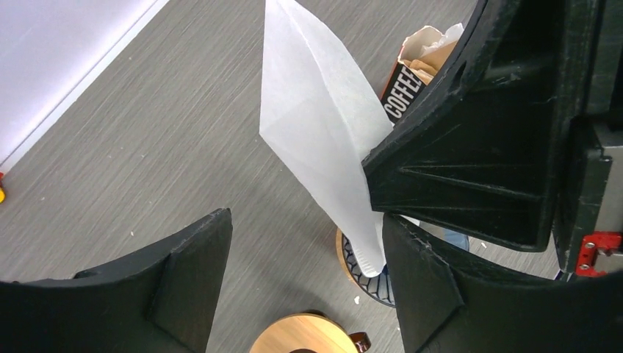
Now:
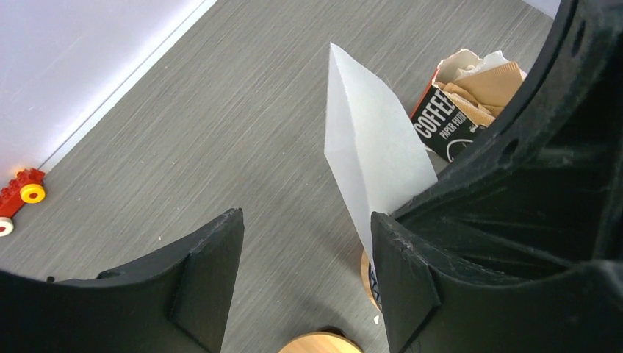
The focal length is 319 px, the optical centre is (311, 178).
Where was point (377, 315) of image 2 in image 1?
[358, 295]
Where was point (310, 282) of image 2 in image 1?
[289, 268]
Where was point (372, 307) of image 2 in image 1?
[352, 287]
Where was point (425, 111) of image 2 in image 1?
[394, 90]
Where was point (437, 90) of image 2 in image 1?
[403, 66]
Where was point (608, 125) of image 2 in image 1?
moved
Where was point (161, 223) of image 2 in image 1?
[133, 218]
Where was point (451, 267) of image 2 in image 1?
on the gripper
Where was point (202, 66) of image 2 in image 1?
[168, 56]
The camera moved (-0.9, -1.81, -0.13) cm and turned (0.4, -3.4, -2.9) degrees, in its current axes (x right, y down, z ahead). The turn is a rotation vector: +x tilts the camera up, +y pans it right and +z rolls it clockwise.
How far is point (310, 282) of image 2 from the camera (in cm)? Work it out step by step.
In image 1: (289, 268)
Lens distortion: small
Without the rotation = (289, 268) rotated by (-0.4, 3.4, 2.9) degrees = (303, 269)
Parallax in y = 269 − 282 = -13 px
Pixels from centre = 269 − 178 = 91 px
Depth = (focal length × move down − pixels from centre × move ahead) / parallax = (319 × (-1.81) − 91 × (-0.13)) / (-13) = (-577.39 − (-11.83)) / (-13) = -565.56 / (-13) = 43.5 cm
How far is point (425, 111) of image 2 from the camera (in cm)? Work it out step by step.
In image 1: (394, 90)
Lens distortion: small
Without the rotation = (394, 90) rotated by (-0.4, 3.4, 2.9) degrees = (419, 96)
Parallax in y = 96 − 111 = -15 px
Pixels from centre = 96 − 178 = -82 px
Depth = (focal length × move down − pixels from centre × move ahead) / parallax = (319 × (-1.81) − (-82) × (-0.13)) / (-15) = (-577.39 − 10.66) / (-15) = -588.05 / (-15) = 39.2 cm
